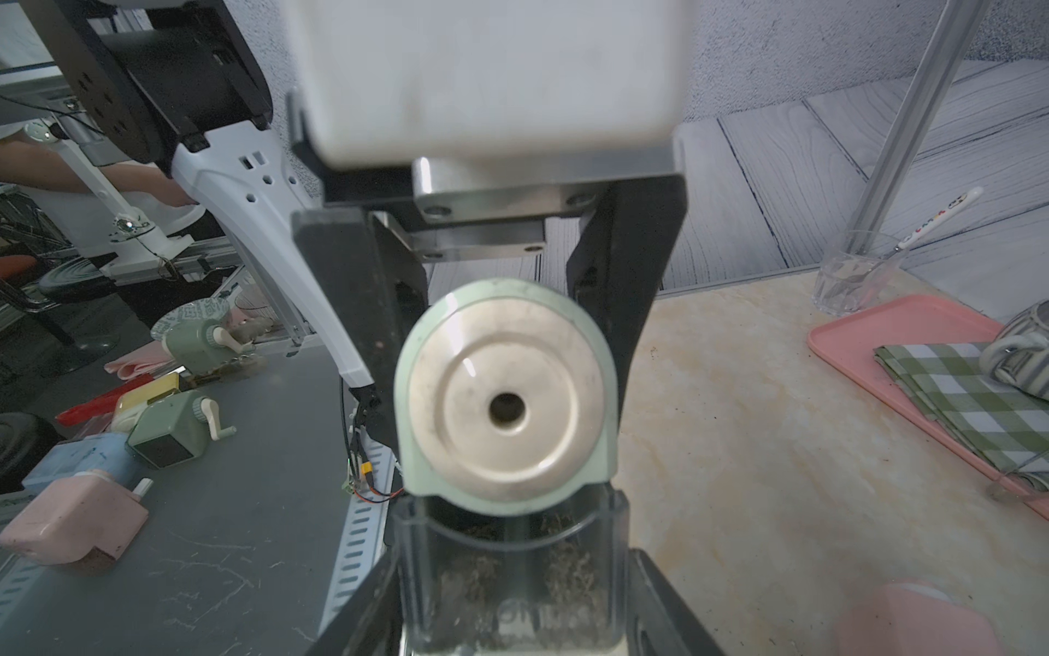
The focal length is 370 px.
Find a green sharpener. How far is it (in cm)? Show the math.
Location: (176, 427)
Opposite edges: (157, 401), (195, 457)
Size in the image = √((195 - 157)² + (457 - 401)²) = 68 px
Real size ≈ 8.4 cm
Depth = focal length · real size / size in the image = 370 · 8.4 / 68 = 45.7 cm
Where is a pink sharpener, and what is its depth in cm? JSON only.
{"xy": [89, 502], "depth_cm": 36.9}
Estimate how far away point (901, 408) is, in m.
0.391
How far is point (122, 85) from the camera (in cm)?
21.1
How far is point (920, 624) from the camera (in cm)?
21.4
